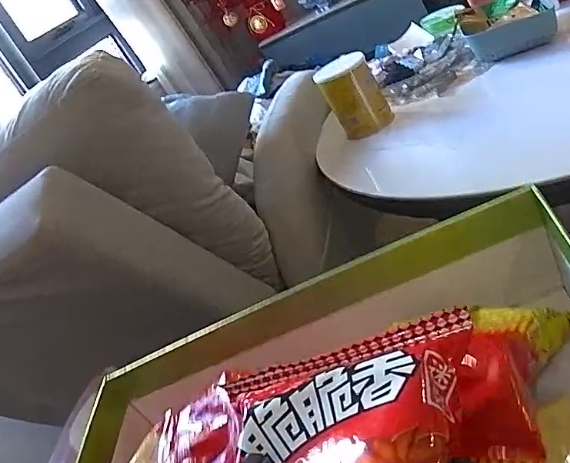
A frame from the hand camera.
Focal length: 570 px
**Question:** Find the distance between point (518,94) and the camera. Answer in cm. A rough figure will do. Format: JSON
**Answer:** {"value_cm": 72}

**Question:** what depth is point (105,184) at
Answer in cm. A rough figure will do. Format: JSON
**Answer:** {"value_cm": 56}

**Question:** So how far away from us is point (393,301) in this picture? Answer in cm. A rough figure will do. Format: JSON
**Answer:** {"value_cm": 28}

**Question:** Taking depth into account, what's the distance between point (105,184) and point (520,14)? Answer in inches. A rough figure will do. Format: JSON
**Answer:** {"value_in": 27}

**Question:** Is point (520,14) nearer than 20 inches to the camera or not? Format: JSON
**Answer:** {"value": false}

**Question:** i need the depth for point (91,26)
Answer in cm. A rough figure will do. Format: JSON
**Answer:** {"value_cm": 211}

